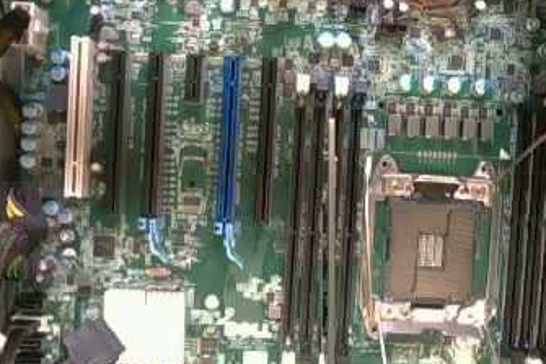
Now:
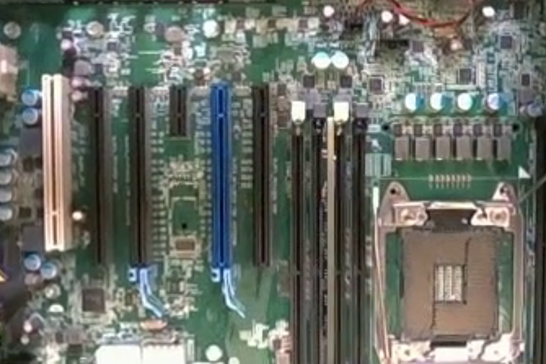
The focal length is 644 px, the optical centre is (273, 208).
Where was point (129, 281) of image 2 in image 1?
[139, 230]
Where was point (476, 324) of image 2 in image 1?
[453, 289]
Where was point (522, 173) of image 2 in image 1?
[503, 154]
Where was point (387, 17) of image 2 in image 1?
[388, 4]
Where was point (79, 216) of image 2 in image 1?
[96, 167]
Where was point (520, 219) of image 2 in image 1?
[499, 195]
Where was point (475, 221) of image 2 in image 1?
[457, 195]
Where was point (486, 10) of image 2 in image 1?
[478, 3]
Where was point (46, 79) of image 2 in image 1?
[75, 40]
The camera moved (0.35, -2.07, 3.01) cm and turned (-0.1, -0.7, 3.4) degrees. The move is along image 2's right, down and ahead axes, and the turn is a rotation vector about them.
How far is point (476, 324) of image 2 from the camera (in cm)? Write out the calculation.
Same point in image 1: (453, 289)
Lens distortion: small
Corrected for the turn = (453, 289) rotated by (0.1, 0.7, -3.4) degrees = (466, 277)
Parallax in y = 277 − 324 = -47 px
Pixels from centre = 277 − 208 = 69 px
Depth = (focal length × move down − pixels from centre × move ahead) ÷ parallax = (644 × (-2.07) − 69 × 3.01) ÷ (-47) = (-1333.08 − 207.69) ÷ (-47) = -1540.77 ÷ (-47) = 32.8 cm
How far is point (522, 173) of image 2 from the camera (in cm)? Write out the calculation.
Same point in image 1: (503, 154)
Lens distortion: small
Corrected for the turn = (503, 154) rotated by (0.1, 0.7, -3.4) degrees = (508, 139)
Parallax in y = 139 − 173 = -34 px
Pixels from centre = 139 − 208 = -69 px
Depth = (focal length × move down − pixels from centre × move ahead) ÷ parallax = (644 × (-2.07) − (-69) × 3.01) ÷ (-34) = (-1333.08 − (-207.69)) ÷ (-34) = -1125.39 ÷ (-34) = 33.1 cm
